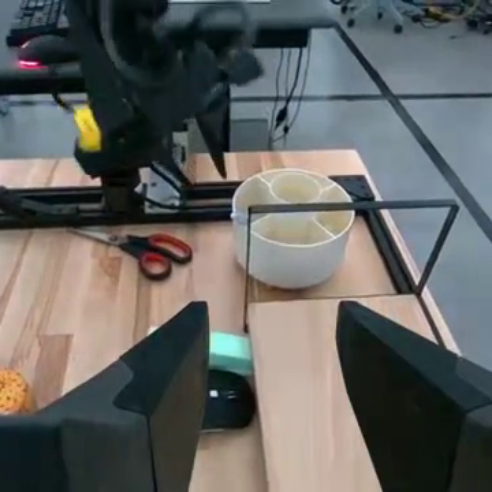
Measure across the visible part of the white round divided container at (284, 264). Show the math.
Actual size ≈ 15.8 cm
Edge pixels: (293, 170), (293, 289)
Apparent size = 289 − 170 = 119 px
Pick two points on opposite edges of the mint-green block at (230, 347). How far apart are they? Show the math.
Actual size ≈ 3.8 cm
Edge pixels: (230, 334), (230, 371)
Apparent size = 371 − 334 = 37 px
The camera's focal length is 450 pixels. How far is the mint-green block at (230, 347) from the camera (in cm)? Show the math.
Distance from the camera = focal length × actual size / apparent size = 450 × 3.8 / 37 = 46.2 cm
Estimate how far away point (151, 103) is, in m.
0.352
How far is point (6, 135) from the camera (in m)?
2.438
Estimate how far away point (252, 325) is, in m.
0.482
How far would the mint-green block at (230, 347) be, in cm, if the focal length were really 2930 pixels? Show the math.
Distance from the camera = focal length × actual size / apparent size = 2930 × 3.8 / 37 = 300.9 cm
